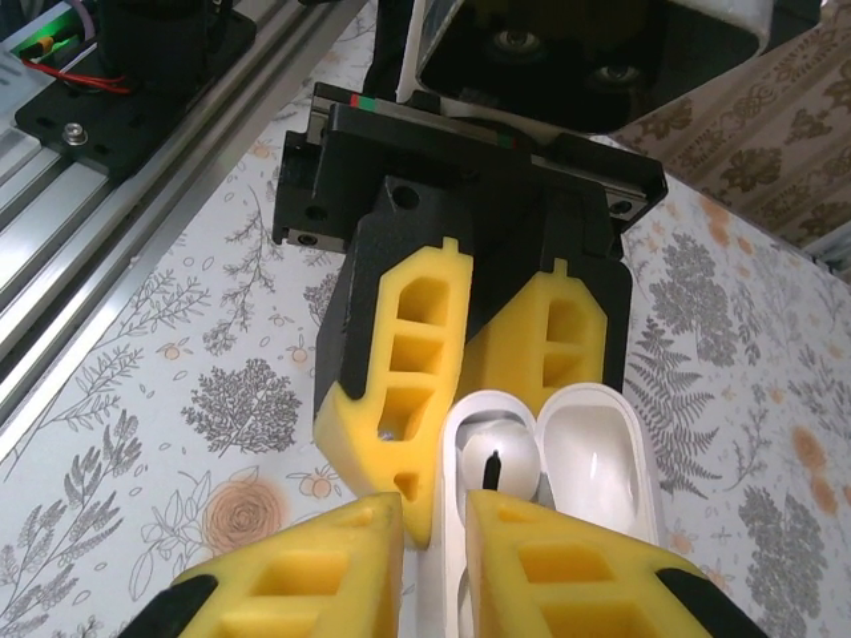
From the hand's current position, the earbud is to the right.
